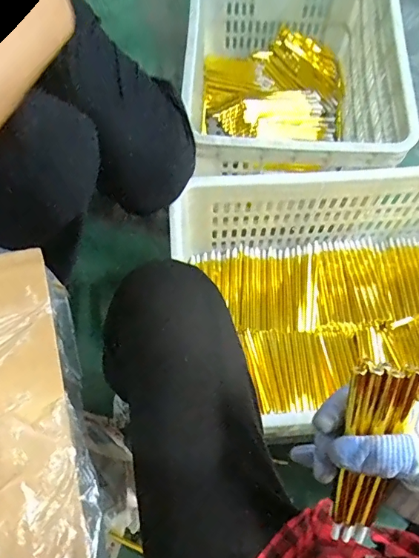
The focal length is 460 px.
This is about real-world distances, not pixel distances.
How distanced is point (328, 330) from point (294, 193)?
9.64 inches

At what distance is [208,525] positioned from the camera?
381 mm

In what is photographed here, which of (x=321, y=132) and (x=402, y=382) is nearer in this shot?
(x=402, y=382)

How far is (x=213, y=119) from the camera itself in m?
1.057

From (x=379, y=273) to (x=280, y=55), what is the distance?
547 mm

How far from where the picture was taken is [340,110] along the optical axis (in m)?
1.052

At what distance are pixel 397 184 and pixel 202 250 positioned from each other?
1.063 feet

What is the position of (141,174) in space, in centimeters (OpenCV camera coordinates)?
(-8.5, -12.7, 59.4)

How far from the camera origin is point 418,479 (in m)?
0.295

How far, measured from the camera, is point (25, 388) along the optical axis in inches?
16.45

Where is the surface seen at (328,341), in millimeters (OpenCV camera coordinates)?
(204, 109, 781)

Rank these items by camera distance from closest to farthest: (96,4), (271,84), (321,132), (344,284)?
(344,284) < (321,132) < (271,84) < (96,4)

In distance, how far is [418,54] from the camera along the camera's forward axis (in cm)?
127.7

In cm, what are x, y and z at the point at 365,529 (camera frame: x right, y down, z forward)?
(12.2, 19.6, 33.9)

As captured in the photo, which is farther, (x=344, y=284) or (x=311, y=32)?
(x=311, y=32)

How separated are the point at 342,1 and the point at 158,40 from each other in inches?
16.72

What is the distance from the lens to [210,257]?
82.8 cm

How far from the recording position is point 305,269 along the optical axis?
799 millimetres

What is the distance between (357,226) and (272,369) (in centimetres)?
28.1

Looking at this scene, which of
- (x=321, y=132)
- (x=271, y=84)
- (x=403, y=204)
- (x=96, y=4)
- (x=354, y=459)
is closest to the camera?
(x=354, y=459)

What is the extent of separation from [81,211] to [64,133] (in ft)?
0.298

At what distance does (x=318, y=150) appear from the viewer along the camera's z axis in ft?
2.280

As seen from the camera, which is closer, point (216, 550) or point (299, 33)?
point (216, 550)
